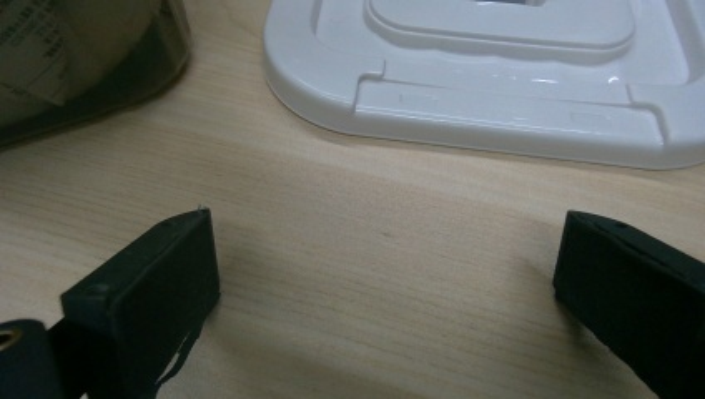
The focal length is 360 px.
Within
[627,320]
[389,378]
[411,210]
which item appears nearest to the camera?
[627,320]

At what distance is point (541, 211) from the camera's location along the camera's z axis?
0.354 ft

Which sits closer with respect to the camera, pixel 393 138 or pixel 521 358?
pixel 521 358

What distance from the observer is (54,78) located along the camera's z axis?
0.342ft

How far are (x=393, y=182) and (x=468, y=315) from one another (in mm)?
44

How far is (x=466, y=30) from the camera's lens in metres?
0.126

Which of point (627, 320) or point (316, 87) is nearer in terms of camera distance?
point (627, 320)

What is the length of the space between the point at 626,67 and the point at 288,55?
11.8cm

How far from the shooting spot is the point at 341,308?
0.313ft

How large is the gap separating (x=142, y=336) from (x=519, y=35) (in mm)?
139

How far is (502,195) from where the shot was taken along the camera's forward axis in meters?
0.111

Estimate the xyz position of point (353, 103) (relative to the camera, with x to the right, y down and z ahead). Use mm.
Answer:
(1, -30, 113)

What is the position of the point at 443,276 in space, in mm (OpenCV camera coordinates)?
(25, 21, 99)

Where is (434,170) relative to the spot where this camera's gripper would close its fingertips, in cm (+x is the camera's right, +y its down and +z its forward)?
(1.8, -1.6, 0.3)

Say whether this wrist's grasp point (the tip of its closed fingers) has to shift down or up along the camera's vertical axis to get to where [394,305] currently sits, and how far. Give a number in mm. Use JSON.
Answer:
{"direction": "down", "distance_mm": 21}

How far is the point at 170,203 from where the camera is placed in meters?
0.110

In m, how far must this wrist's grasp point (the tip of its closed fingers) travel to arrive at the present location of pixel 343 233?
0.014

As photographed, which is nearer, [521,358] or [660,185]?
[521,358]

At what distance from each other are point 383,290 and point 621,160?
3.40 inches

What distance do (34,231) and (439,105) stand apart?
0.420ft

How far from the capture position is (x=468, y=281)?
3.87 inches

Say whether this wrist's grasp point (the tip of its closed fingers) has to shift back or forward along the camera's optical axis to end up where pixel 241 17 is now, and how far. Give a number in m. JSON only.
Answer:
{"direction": "forward", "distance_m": 0.038}

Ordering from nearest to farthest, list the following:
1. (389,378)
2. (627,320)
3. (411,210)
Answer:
(627,320), (389,378), (411,210)

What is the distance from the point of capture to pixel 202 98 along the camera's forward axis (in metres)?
0.130

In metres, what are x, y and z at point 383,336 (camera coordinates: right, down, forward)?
(0.008, 0.035, 0.092)

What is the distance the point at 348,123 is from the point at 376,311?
5.9 centimetres

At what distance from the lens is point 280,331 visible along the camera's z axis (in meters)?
0.093
